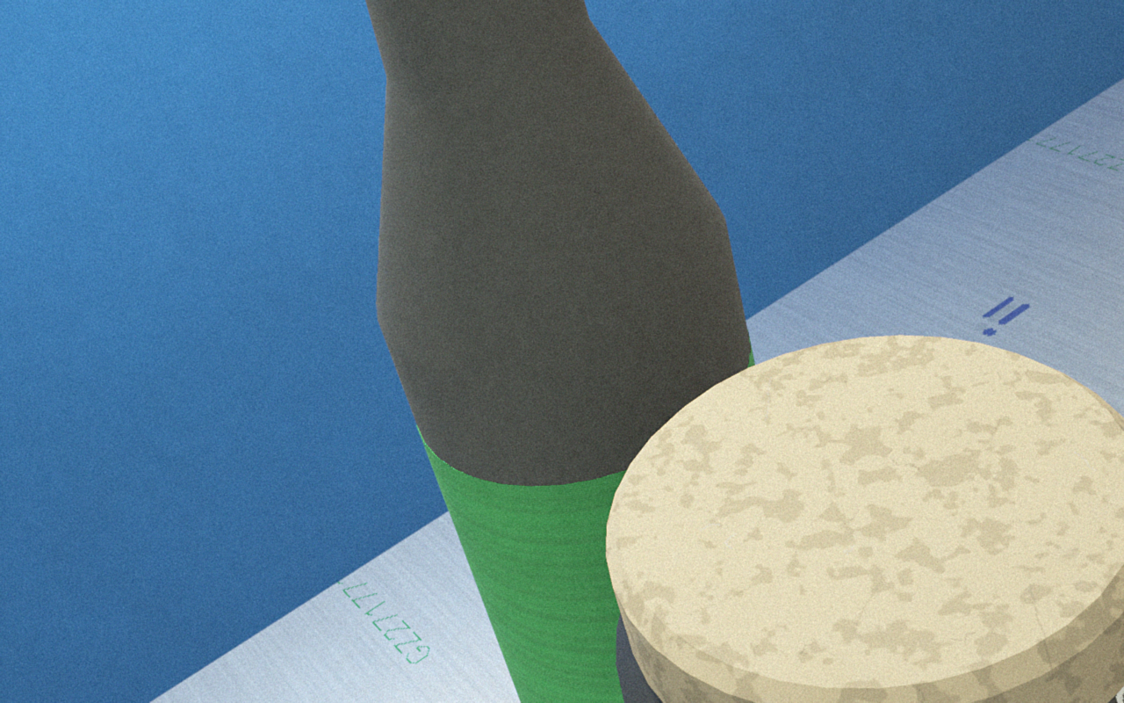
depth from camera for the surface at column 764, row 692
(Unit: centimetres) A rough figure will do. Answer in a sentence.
Relative to the camera, the surface at column 764, row 692 sits at a depth of 15 cm.

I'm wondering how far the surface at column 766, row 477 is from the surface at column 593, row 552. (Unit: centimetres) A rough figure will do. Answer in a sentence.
The surface at column 766, row 477 lies at a distance from the surface at column 593, row 552 of about 7 cm.

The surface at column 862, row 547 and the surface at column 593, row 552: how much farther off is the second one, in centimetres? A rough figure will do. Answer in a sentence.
The surface at column 593, row 552 is farther from the camera than the surface at column 862, row 547 by 8 cm.

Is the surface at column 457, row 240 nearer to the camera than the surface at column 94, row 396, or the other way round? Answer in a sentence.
Comparing the surface at column 94, row 396 with the surface at column 457, row 240, the nearer to the camera is the surface at column 457, row 240.

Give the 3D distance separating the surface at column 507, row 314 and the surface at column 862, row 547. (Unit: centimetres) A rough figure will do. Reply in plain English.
Straight-line distance, the surface at column 507, row 314 to the surface at column 862, row 547: 8 cm.

